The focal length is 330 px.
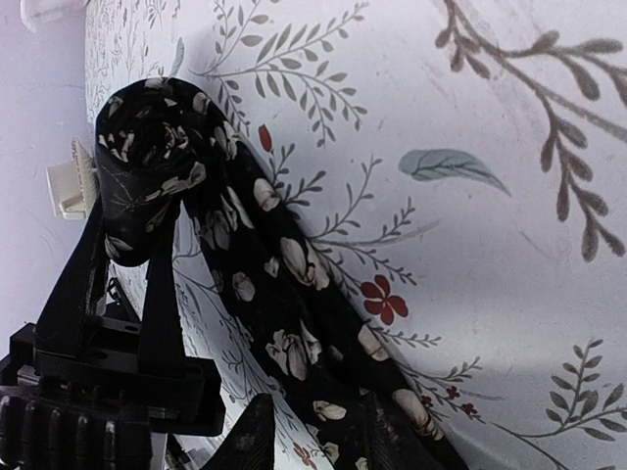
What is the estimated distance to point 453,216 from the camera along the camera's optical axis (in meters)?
0.07

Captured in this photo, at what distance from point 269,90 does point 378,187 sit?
4.9 cm

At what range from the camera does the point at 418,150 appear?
6.7 cm

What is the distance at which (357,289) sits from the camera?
9.2cm

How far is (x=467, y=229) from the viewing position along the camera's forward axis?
0.06m

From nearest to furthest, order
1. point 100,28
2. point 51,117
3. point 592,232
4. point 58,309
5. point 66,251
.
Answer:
point 592,232
point 58,309
point 100,28
point 51,117
point 66,251

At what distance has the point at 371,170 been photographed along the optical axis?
0.256ft

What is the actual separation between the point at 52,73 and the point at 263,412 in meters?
0.74

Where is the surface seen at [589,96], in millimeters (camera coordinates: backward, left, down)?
(-39, -45, -22)

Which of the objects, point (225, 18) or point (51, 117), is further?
point (51, 117)

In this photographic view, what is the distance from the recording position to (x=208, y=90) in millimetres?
127

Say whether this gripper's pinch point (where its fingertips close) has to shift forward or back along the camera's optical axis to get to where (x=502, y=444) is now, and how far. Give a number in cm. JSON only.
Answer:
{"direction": "back", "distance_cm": 2.8}

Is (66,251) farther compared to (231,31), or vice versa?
(66,251)

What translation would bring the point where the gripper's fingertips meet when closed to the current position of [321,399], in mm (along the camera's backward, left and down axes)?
(-7, -1, 2)

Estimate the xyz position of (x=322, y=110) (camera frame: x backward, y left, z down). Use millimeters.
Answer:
(-84, -2, -32)

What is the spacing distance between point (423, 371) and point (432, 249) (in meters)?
0.03

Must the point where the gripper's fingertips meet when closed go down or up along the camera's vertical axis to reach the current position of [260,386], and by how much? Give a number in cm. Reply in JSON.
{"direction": "down", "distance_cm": 2.9}

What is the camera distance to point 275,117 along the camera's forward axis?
0.10 meters

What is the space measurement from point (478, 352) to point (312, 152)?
6.7cm

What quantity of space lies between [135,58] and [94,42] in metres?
0.29

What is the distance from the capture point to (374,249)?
0.08m

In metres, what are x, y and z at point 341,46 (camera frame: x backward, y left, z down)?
(-0.074, -0.007, -0.046)

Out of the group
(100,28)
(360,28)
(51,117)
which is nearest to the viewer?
(360,28)

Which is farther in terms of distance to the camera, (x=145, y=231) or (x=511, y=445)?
(x=145, y=231)

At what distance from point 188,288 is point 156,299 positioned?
92mm

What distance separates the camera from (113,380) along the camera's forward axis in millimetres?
99

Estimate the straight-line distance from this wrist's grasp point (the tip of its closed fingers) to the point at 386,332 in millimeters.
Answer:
32
